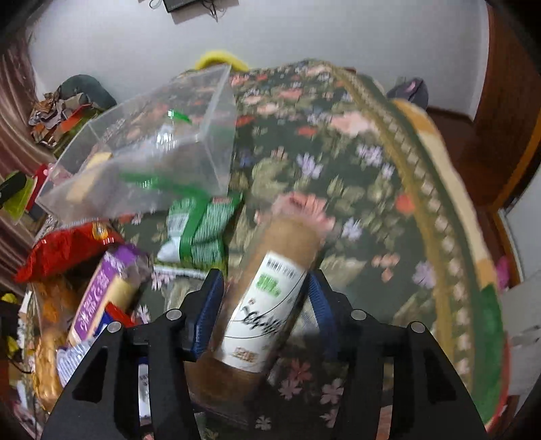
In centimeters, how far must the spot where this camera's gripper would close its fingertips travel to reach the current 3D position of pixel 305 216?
5.6

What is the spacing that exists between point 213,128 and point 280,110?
0.18 m

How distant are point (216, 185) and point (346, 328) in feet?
0.43

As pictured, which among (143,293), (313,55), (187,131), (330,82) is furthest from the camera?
(313,55)

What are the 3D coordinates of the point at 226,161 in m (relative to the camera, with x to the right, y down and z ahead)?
(-0.034, -0.056, 0.176)

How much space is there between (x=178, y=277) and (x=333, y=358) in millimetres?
115

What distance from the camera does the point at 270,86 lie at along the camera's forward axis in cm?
36.6

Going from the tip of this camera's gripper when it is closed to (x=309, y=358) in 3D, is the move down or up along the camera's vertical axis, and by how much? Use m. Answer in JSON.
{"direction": "down", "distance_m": 0.039}

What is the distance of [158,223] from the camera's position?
17.2 centimetres

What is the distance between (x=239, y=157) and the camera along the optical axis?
20.1 centimetres

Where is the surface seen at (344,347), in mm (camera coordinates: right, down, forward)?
(28, 43, 61)

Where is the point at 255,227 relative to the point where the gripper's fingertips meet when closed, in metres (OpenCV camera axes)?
(-0.008, -0.034, 0.025)

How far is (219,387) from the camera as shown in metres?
0.07

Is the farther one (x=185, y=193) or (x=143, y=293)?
(x=185, y=193)

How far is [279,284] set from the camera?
0.313ft

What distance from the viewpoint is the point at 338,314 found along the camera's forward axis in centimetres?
7.6

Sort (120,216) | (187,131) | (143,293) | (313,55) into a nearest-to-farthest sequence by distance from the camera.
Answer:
(143,293)
(187,131)
(120,216)
(313,55)

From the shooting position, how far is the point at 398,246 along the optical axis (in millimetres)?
122

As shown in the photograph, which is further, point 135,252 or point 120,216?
point 120,216

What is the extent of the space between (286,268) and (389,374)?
0.294ft

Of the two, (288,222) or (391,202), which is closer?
(288,222)

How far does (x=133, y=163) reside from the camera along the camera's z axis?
0.12m

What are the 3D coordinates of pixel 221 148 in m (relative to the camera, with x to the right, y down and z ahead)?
(-0.035, -0.063, 0.162)

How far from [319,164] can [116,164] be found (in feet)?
0.55

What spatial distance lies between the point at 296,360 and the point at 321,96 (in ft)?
1.10

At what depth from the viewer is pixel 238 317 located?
8.9 centimetres

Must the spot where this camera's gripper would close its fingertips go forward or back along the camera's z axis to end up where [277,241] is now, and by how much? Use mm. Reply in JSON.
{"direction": "back", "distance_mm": 23}
